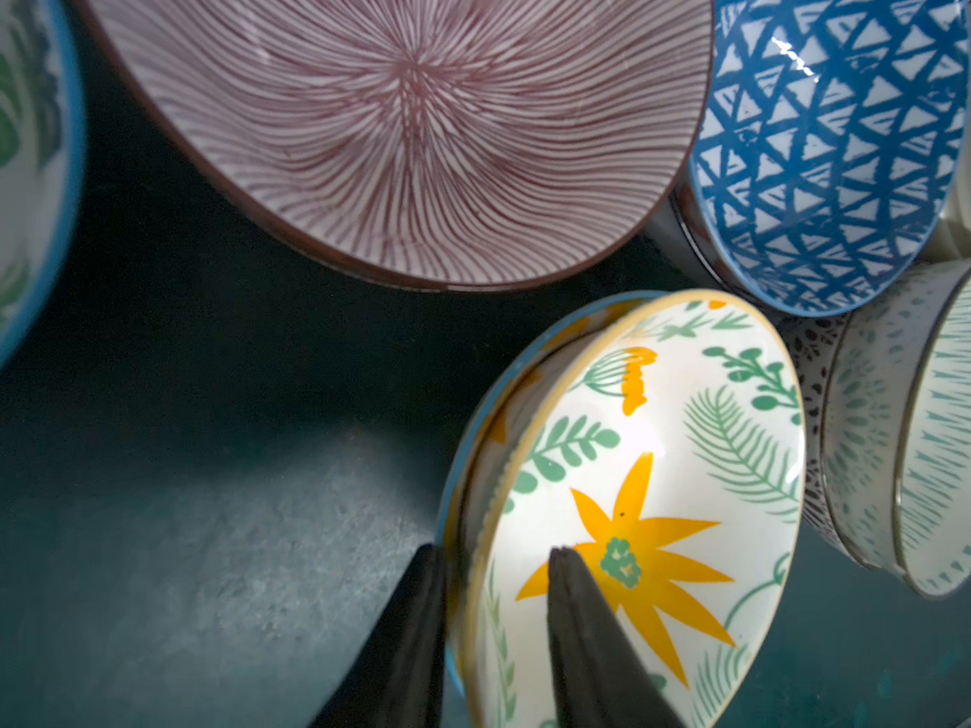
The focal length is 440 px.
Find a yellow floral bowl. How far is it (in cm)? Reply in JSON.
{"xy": [652, 473], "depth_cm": 15.0}
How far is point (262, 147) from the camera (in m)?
0.092
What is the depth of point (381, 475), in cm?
14.6
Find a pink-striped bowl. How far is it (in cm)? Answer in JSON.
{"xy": [439, 109], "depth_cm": 12.1}
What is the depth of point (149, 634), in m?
0.122
